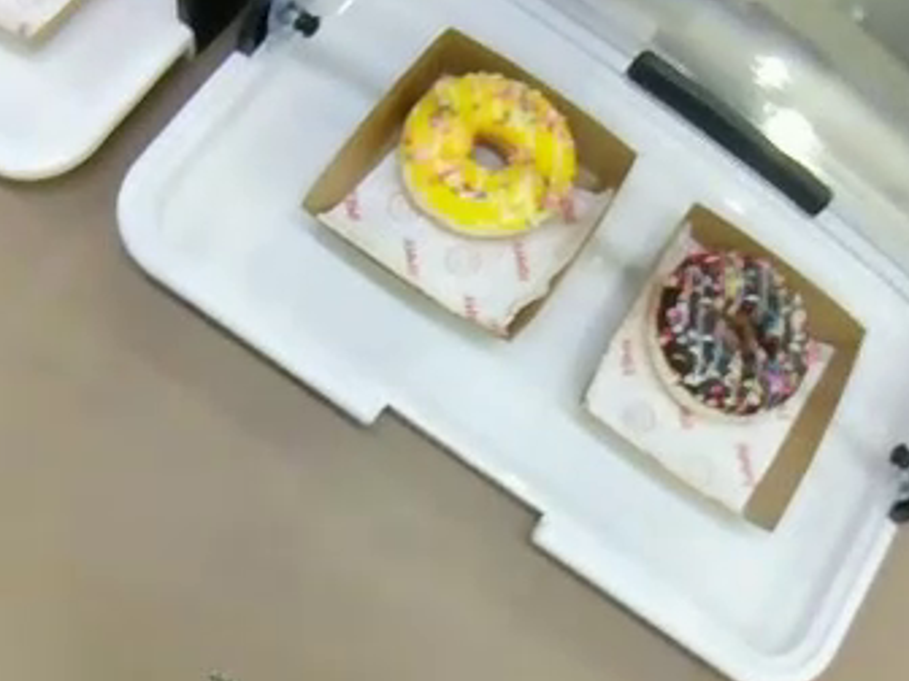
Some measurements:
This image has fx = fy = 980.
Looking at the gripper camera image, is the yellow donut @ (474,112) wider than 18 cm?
no

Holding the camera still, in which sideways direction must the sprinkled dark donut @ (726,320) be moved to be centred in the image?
left

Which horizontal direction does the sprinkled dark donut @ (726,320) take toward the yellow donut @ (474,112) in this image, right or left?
left

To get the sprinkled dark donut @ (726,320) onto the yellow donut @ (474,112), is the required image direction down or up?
up

